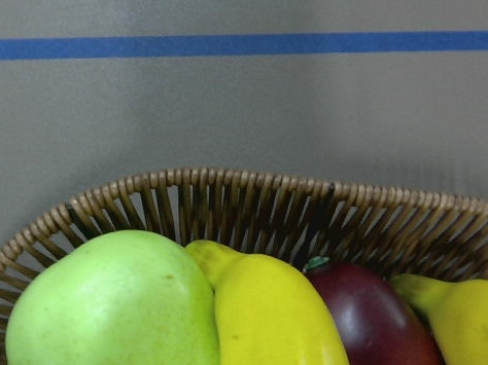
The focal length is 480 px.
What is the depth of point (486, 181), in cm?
23.6
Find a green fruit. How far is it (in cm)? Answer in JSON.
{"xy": [111, 336], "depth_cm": 14.9}
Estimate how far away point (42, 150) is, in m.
0.224
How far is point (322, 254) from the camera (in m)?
0.218
